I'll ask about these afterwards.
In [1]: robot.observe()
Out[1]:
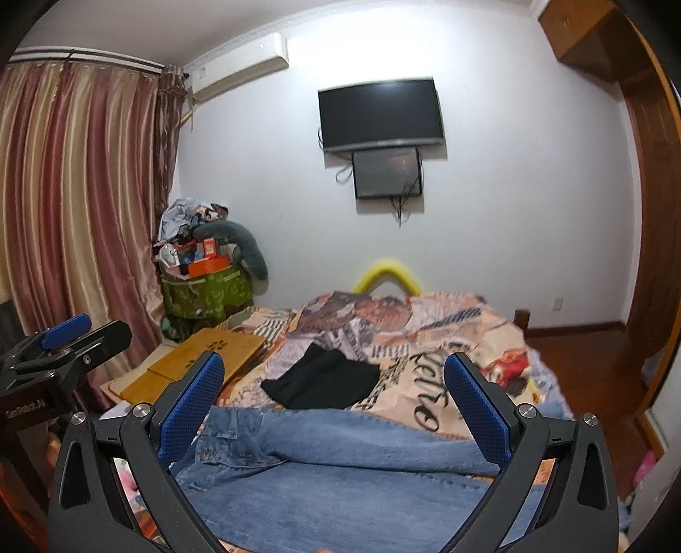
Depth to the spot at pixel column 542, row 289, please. 1.38 m
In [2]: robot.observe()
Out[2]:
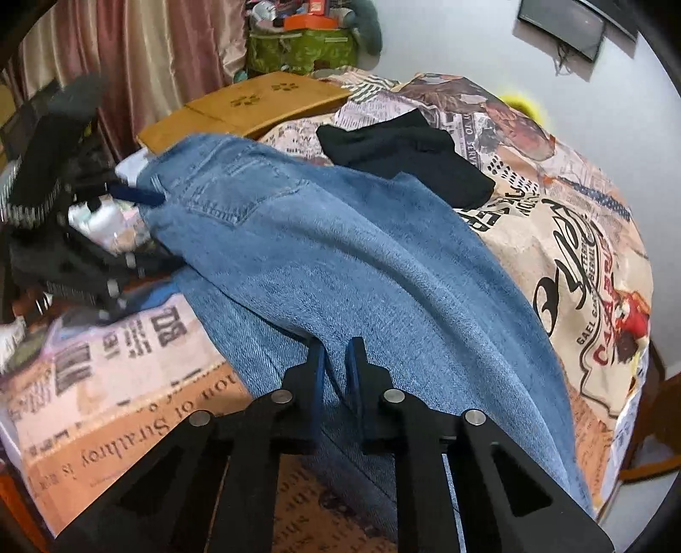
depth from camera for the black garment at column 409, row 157 0.40 m
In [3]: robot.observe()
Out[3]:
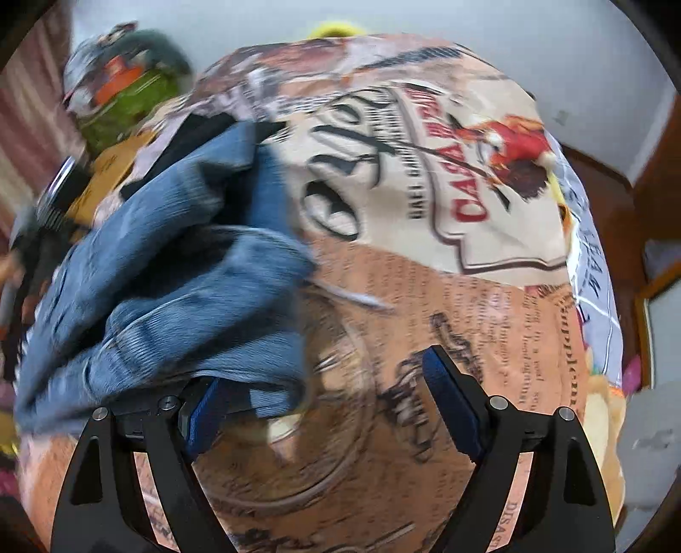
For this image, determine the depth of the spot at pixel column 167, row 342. 0.08 m
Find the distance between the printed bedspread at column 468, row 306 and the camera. 0.20 m
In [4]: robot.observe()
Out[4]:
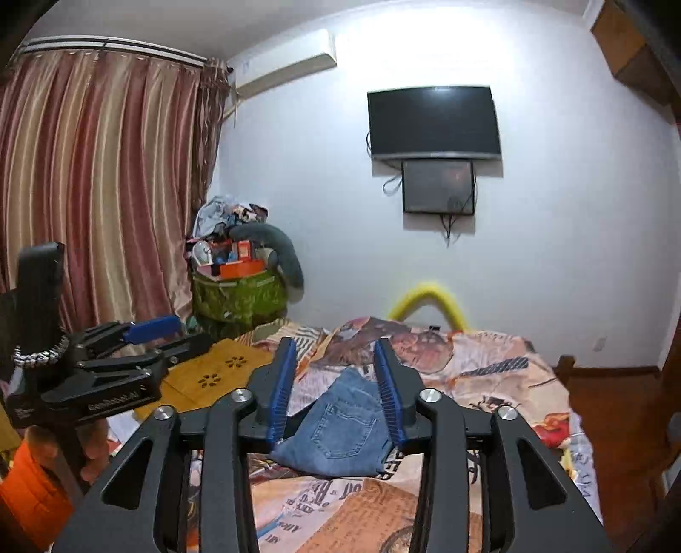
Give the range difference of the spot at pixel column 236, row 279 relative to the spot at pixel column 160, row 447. 1.47 m
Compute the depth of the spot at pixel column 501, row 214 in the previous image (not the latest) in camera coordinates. 0.22 m
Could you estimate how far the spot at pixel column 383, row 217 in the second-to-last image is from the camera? 0.22 m
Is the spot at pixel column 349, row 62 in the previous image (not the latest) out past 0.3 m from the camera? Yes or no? yes
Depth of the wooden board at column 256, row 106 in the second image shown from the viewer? 0.51 m
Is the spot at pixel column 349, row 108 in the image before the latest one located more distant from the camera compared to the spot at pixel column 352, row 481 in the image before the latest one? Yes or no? yes
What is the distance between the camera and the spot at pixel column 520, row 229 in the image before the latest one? 0.22 m
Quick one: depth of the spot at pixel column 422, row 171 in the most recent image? 1.27 m
